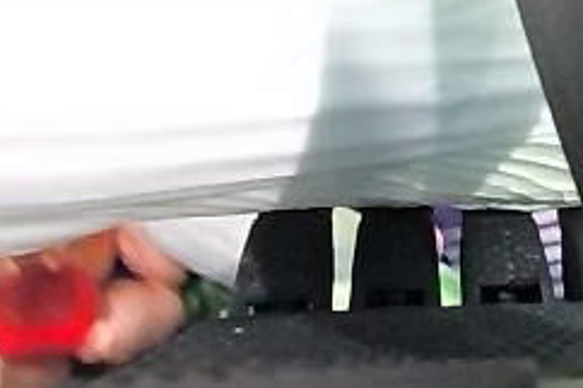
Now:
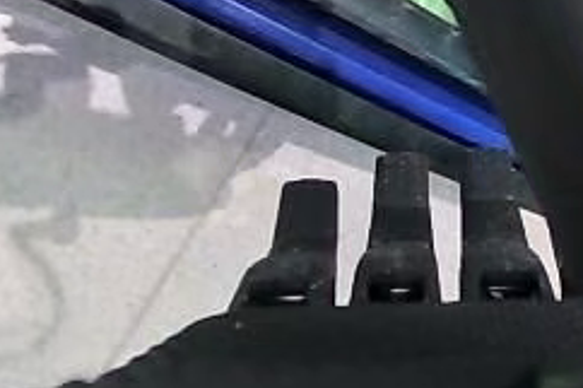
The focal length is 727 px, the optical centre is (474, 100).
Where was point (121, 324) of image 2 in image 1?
out of view
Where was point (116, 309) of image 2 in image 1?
out of view
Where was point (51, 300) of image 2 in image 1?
out of view
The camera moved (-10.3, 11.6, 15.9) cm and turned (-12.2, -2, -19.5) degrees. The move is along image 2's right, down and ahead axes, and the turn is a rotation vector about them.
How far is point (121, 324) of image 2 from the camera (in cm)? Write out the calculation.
In image 1: out of view, so can't triangulate
Depth by eye ≈ 51.2 cm
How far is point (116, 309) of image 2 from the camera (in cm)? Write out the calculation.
In image 1: out of view, so can't triangulate
Depth by eye ≈ 50.9 cm
